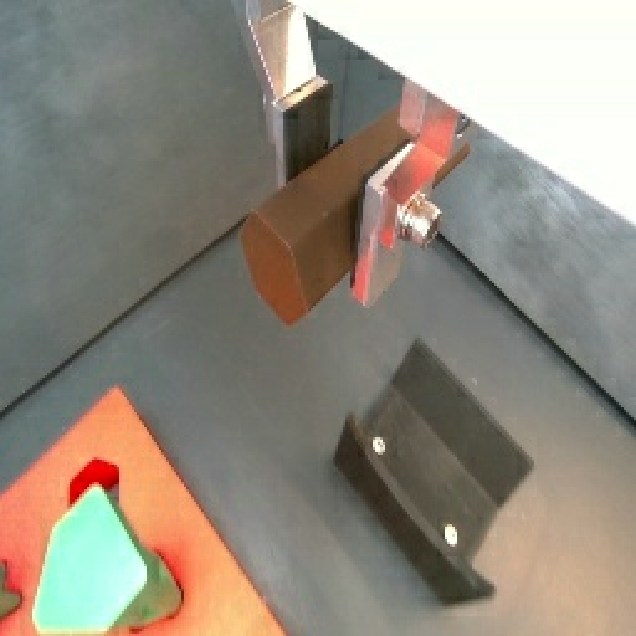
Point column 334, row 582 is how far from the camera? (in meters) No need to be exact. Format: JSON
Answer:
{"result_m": 0.30}
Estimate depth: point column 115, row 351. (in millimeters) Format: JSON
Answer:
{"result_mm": 359}
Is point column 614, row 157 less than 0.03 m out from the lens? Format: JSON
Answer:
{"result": false}
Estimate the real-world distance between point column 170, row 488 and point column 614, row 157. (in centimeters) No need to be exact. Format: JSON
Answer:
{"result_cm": 27}
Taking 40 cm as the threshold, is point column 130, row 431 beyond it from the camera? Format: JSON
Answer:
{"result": false}
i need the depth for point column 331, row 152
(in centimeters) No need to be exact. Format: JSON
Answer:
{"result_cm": 14}
